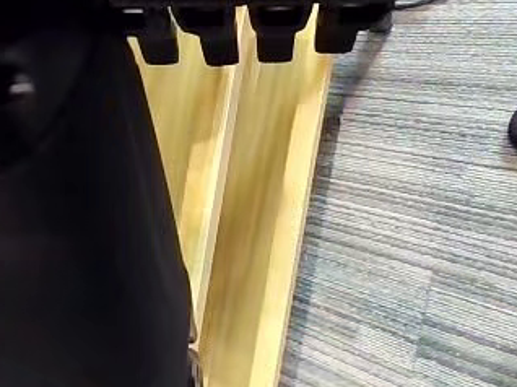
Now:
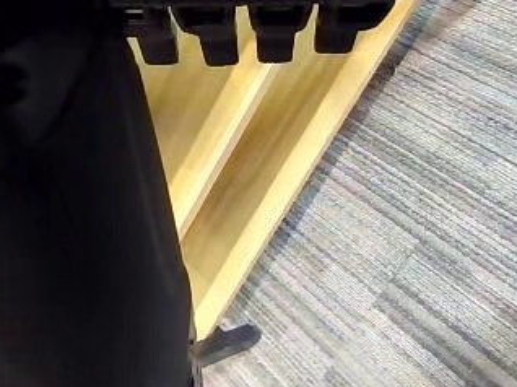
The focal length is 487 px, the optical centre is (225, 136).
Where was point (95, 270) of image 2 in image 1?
on the gripper
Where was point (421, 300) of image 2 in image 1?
[460, 331]
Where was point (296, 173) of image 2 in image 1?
[288, 246]
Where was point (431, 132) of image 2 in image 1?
[397, 163]
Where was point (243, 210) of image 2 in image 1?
[251, 306]
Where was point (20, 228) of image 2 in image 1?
on the gripper
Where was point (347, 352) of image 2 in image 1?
out of view
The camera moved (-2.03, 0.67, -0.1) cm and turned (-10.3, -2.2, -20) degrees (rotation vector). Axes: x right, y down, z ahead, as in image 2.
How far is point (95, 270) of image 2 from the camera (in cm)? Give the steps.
Match in image 1: it moves with the camera, so can't triangulate
Depth by eye ~ 5.3 cm
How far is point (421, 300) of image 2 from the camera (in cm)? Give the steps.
Match in image 1: (460, 331)
Lens distortion: small
With the camera's turn undone = (460, 331) rotated by (10.3, 2.2, 20) degrees = (404, 306)
Disparity in x = 404 - 421 = -17 px
Pixels from centre = 404 - 225 = 179 px
Depth = (focal length * move right - pixels from centre * move ahead) / disparity = (487 * (-2.03) - 179 * (-0.1)) / (-17) = (-988.61 - (-17.9)) / (-17) = -970.71 / (-17) = 57.1 cm
